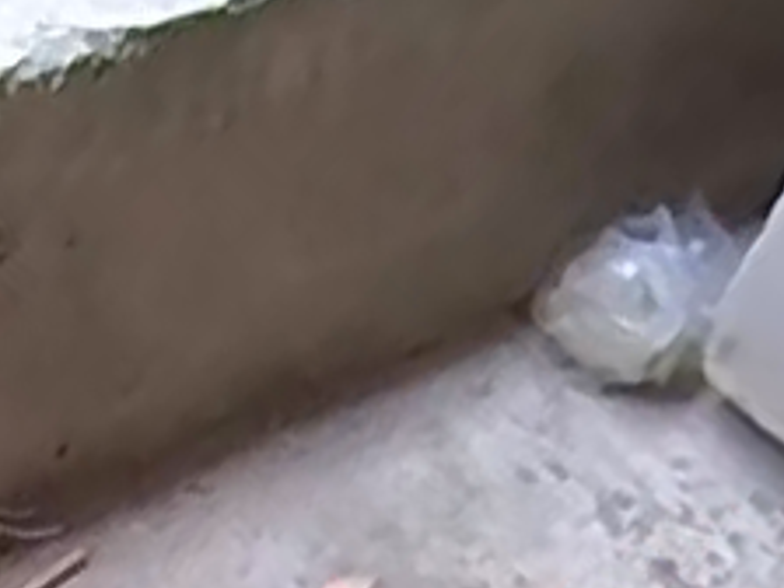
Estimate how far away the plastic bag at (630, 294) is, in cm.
111.0
